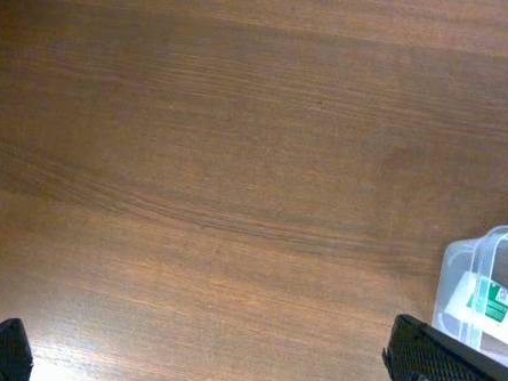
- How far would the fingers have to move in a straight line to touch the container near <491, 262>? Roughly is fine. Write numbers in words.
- thirty-five centimetres
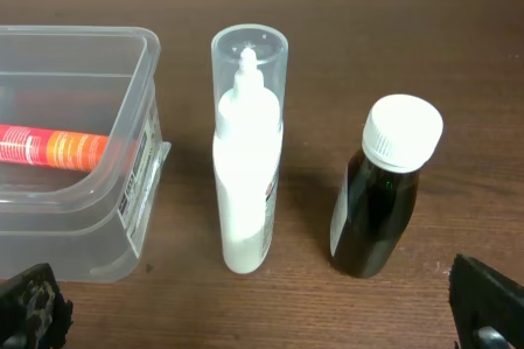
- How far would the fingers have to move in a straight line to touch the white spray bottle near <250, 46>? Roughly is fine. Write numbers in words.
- nine centimetres
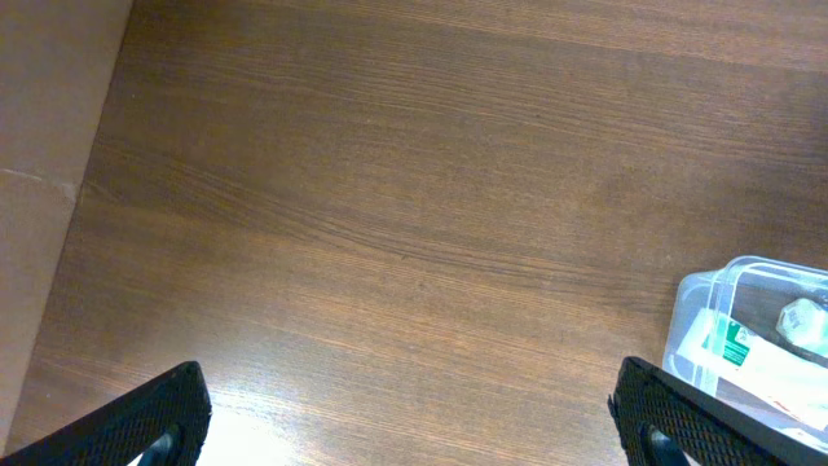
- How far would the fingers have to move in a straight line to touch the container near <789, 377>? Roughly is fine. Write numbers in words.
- forty-three centimetres
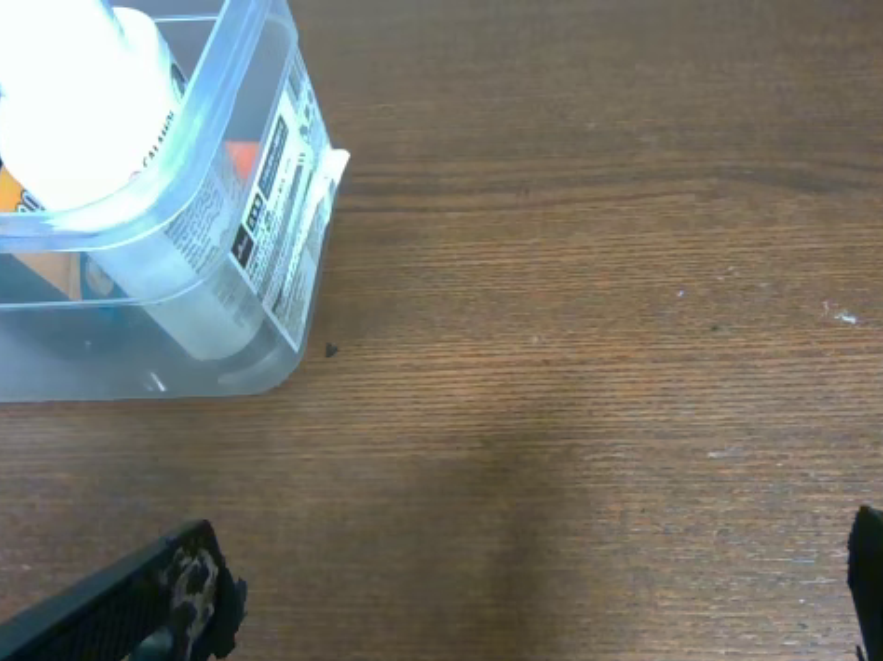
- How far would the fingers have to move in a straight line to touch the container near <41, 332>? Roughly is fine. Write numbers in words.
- sixteen centimetres
